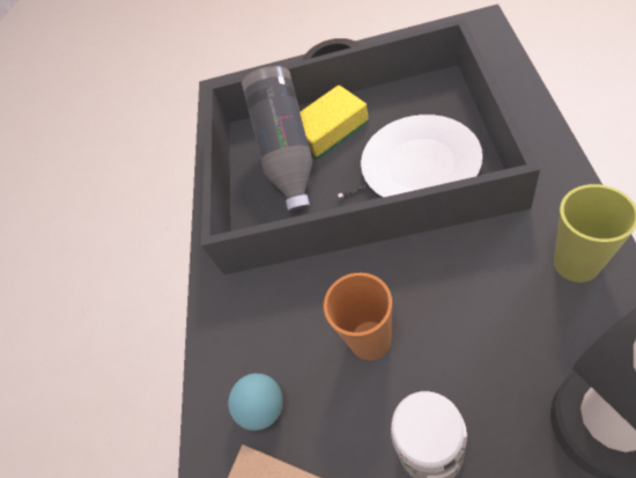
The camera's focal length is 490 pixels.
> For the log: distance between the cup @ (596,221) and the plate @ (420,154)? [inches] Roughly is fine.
Approximately 10 in.
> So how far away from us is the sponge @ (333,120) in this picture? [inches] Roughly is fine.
Roughly 28 in from the viewpoint.
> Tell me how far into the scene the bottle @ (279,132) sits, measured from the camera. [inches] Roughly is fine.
Approximately 25 in.
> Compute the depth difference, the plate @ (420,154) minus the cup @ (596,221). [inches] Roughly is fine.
Around 6 in, I think.
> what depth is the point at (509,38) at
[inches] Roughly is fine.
It's 31 in away.
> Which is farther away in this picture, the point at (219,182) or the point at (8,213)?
The farther one is the point at (8,213).
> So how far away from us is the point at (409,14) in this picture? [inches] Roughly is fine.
The point at (409,14) sits about 86 in away.
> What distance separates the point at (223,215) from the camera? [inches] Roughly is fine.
Around 26 in.
